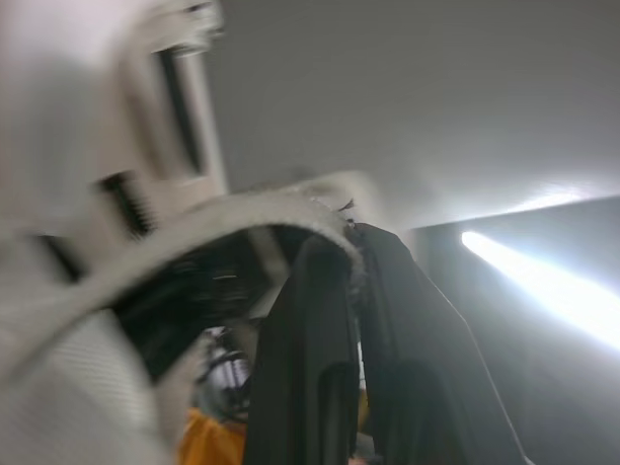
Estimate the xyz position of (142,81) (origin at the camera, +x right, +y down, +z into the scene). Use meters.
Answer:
(-0.128, -0.116, 0.304)

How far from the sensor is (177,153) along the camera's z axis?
0.340m

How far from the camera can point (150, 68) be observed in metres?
0.300

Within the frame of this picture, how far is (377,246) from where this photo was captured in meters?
0.078

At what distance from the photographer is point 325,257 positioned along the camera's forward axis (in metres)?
0.075

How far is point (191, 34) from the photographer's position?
0.978ft

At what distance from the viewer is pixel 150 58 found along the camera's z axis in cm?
29.7

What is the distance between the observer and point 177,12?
28.6cm

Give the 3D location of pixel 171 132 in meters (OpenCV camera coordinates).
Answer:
(-0.114, -0.083, 0.329)

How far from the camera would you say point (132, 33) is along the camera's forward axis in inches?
11.26

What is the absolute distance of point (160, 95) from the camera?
1.023 ft

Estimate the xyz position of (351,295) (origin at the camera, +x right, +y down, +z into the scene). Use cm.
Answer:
(0.7, 1.1, 7.2)
